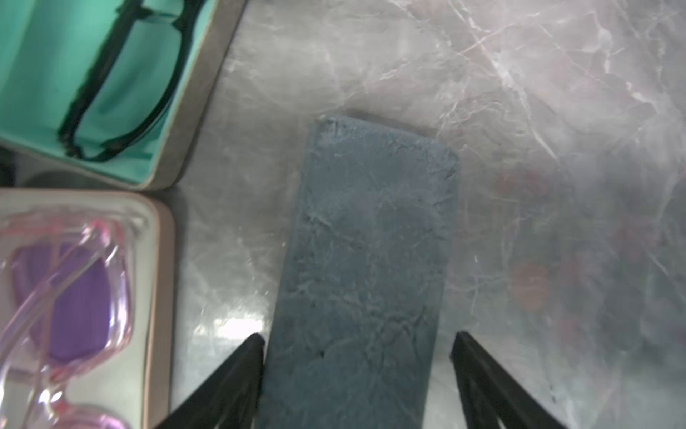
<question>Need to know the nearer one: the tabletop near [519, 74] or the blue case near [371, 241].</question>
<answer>the blue case</answer>
